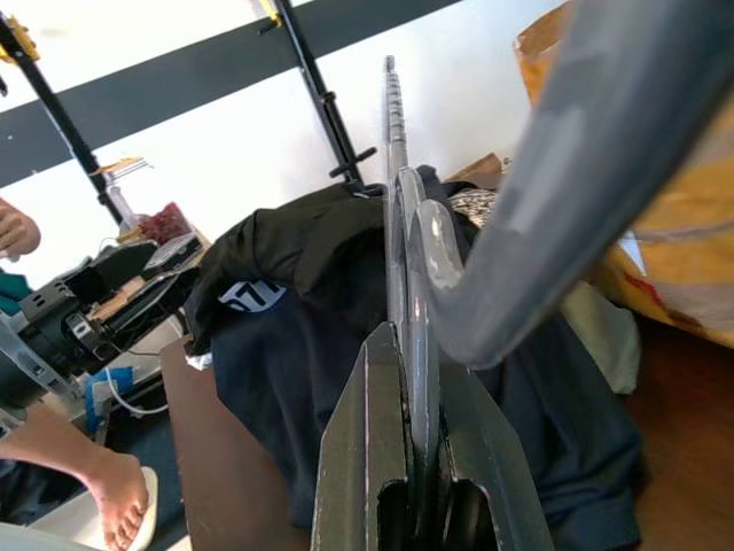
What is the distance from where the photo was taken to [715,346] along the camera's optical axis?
371mm

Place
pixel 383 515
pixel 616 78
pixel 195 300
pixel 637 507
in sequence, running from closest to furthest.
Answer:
1. pixel 616 78
2. pixel 383 515
3. pixel 637 507
4. pixel 195 300

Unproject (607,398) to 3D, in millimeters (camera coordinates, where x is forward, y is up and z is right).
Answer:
(301, -87, 160)

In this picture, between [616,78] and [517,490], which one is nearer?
[616,78]

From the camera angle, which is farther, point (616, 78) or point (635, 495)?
point (635, 495)

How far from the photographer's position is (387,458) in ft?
0.210

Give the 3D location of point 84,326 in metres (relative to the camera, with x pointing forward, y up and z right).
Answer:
(0.300, -0.039, -0.186)

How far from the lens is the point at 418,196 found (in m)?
0.084

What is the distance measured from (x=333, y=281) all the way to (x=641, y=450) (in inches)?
8.87

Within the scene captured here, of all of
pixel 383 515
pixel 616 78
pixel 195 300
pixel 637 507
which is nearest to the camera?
pixel 616 78

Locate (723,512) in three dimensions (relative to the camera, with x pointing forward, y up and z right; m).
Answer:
(0.265, -0.143, 0.209)

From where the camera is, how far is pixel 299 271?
1.003 ft

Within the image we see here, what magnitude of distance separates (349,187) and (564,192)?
1.319 feet

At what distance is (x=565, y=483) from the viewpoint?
27.8cm

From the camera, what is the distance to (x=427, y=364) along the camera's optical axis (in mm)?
66

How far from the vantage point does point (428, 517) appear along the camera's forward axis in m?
0.067

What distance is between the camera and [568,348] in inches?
12.63

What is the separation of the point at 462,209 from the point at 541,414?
8.17 inches

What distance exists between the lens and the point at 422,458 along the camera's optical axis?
0.067m

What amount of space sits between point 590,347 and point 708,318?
0.278ft

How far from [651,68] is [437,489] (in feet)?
0.191

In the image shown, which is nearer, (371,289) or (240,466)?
(371,289)
